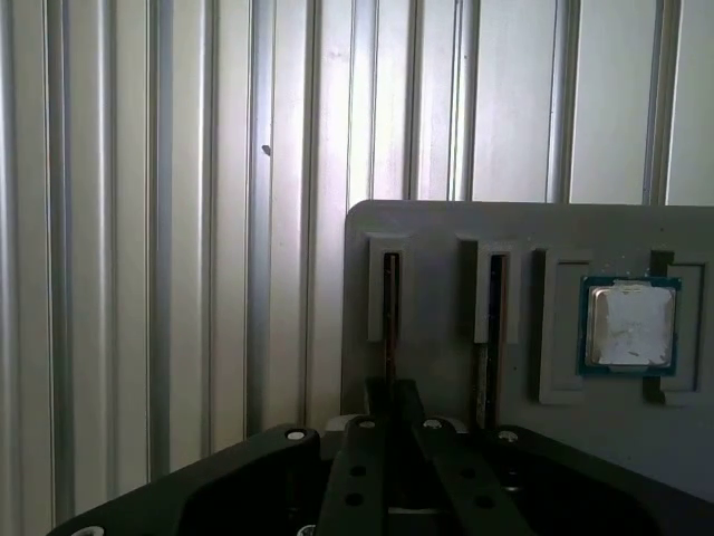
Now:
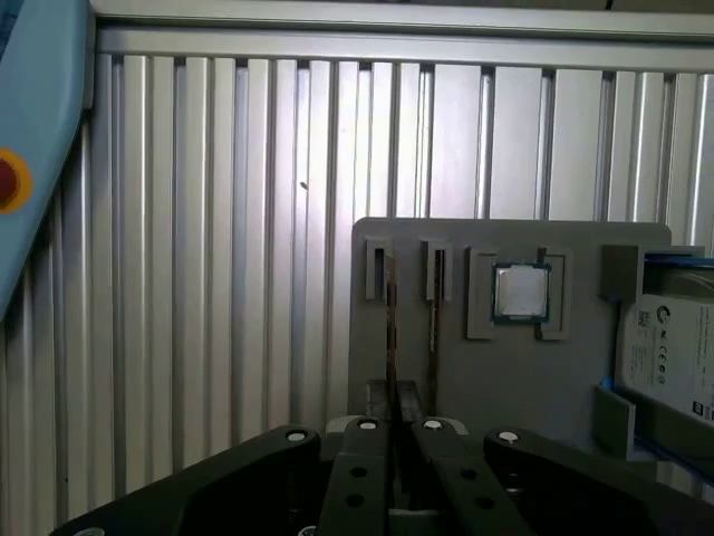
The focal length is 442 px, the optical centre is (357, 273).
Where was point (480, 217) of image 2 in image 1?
[554, 195]
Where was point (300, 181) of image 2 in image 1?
[261, 141]
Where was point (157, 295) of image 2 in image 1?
[29, 326]
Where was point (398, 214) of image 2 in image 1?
[421, 193]
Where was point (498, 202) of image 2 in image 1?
[583, 172]
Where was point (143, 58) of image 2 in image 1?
out of view
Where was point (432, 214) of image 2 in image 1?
[475, 192]
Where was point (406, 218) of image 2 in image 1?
[435, 201]
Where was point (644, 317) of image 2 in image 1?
out of view
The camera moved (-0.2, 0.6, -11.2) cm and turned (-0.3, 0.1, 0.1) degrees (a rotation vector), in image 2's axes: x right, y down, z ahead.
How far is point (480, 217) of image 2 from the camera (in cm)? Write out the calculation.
Match in image 1: (554, 195)
Lens distortion: small
Without the rotation = (554, 195) rotated by (0.3, -0.1, -0.1) degrees = (553, 192)
Shift in x = 553 − 480 = 73 px
Pixels from centre = 553 − 357 = 196 px
Depth = (focal length × move right − pixels from centre × move ahead) / shift = (442 × (-0.2) − 196 × (-11.2)) / 73 = (-88.4 − (-2195.2)) / 73 = 2106.8 / 73 = 28.9 cm
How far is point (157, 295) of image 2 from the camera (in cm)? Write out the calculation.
Match in image 1: (29, 326)
Lens distortion: small
Without the rotation = (29, 326) rotated by (0.3, -0.1, -0.1) degrees = (28, 324)
Shift in x = 28 − 157 = -129 px
Pixels from centre = 28 − 357 = -329 px
Depth = (focal length × move right − pixels from centre × move ahead) / shift = (442 × (-0.2) − (-329) × (-11.2)) / (-129) = (-88.4 − 3684.8) / (-129) = -3773.2 / (-129) = 29.2 cm
